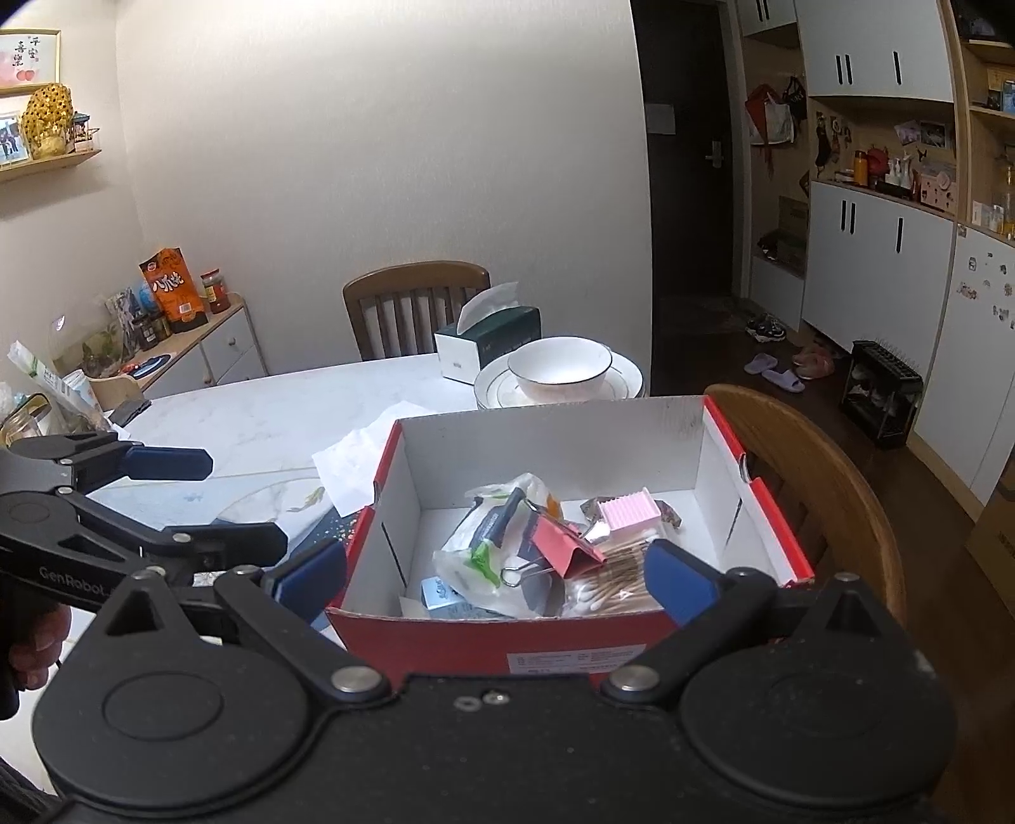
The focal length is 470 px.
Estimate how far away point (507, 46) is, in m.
0.978
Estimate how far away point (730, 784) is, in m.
0.036
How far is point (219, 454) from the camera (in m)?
0.614
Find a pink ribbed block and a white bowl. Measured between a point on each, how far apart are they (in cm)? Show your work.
Pink ribbed block: pixel (632, 510), depth ≈ 36.1 cm
White bowl: pixel (558, 359), depth ≈ 55.6 cm
Difference across the image ≈ 15.4 cm
Depth difference = 55.6 - 36.1 = 19.5 cm
Straight-line distance = sqrt(difference across the image^2 + depth difference^2) = sqrt(15.4^2 + 19.5^2) = 24.8 cm
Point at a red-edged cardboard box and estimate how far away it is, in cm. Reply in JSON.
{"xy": [678, 447], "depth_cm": 41.6}
